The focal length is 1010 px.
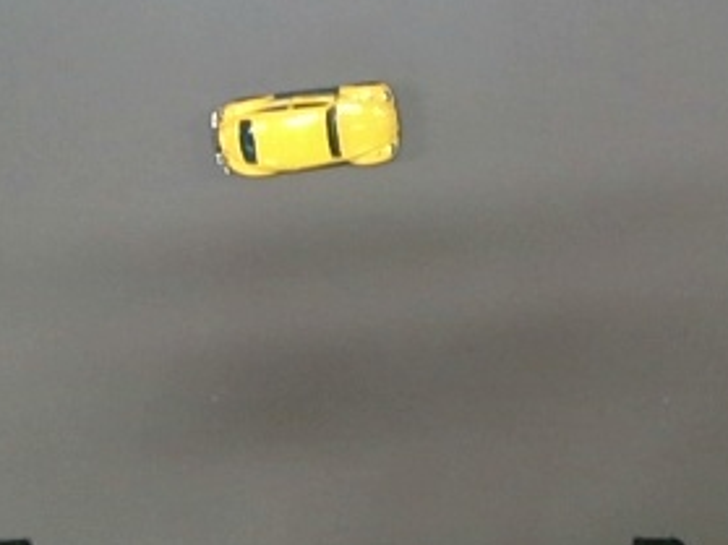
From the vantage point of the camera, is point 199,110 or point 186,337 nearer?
point 199,110

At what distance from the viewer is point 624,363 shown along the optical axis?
0.652 metres

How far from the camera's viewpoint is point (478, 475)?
67.5 centimetres

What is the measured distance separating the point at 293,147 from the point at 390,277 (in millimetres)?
110

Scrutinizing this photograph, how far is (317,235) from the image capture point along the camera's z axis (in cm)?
63.0

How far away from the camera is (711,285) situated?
2.090ft

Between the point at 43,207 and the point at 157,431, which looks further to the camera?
the point at 157,431

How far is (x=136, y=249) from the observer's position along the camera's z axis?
0.633m

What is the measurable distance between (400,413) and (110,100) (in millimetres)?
268

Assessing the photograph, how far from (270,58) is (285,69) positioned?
11 mm

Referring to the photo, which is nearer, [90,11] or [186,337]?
[90,11]

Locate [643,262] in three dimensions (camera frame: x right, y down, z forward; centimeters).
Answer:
(17.6, -0.7, 63.3)

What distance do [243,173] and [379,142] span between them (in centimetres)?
8.4

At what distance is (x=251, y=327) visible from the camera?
64.7cm

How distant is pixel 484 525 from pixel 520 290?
16.3cm

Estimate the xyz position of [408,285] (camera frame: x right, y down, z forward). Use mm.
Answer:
(28, 7, 638)

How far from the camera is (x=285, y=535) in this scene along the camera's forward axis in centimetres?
68.8

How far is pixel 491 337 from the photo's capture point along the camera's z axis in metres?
0.648

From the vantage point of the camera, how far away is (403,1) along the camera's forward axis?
587mm

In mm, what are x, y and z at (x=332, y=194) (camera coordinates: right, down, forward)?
(-19, -49, 622)

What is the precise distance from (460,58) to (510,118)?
48mm
